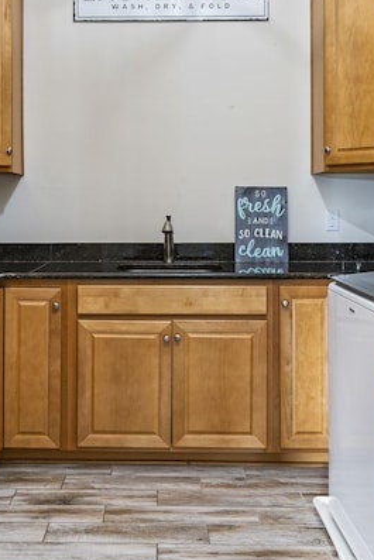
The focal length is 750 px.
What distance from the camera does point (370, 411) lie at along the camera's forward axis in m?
2.30

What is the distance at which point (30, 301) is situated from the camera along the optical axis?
130 inches

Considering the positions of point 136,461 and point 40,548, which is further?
point 136,461

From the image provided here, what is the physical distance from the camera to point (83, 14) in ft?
12.2

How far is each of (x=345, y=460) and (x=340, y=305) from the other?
520 millimetres

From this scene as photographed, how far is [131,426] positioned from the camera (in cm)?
339

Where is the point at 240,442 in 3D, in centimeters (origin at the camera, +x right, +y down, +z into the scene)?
(23, 70, 341)

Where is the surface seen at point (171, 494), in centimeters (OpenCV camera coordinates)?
(-7, 85, 311)

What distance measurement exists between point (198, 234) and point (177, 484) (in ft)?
4.14

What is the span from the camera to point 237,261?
3.76 m

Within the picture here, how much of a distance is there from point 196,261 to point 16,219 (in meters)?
0.96

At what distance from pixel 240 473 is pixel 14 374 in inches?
42.5

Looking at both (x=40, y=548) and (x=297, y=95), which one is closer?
(x=40, y=548)

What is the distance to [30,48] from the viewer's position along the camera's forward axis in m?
3.73

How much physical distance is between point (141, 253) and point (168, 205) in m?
0.28

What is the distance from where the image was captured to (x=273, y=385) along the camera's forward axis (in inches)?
134

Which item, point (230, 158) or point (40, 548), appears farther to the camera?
point (230, 158)

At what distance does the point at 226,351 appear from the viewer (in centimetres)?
336

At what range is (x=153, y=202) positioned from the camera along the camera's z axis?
385 cm

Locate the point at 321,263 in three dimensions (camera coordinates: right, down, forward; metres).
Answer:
(0.68, -0.10, 3.88)

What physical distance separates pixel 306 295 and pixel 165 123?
46.0 inches
